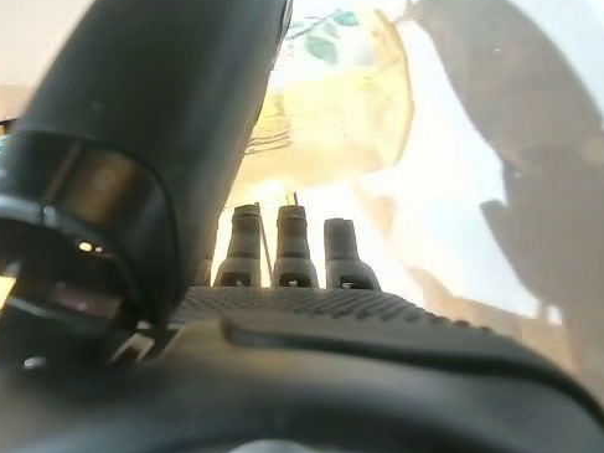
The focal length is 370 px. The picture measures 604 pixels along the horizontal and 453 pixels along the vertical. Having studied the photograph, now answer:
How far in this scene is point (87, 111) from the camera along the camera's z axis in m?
0.048

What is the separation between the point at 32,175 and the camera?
45mm

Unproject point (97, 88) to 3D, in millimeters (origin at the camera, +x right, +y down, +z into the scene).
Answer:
(-30, -20, 49)

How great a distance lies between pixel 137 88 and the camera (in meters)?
0.052

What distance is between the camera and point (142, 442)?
0.045 m

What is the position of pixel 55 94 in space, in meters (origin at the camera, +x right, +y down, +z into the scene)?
(-0.036, -0.019, 0.049)

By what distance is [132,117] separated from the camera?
50 millimetres

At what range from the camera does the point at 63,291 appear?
0.051m

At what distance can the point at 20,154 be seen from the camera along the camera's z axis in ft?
0.151

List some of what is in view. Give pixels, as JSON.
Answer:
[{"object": "bottle", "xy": [345, 89]}]

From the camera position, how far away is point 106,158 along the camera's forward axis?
4.7cm
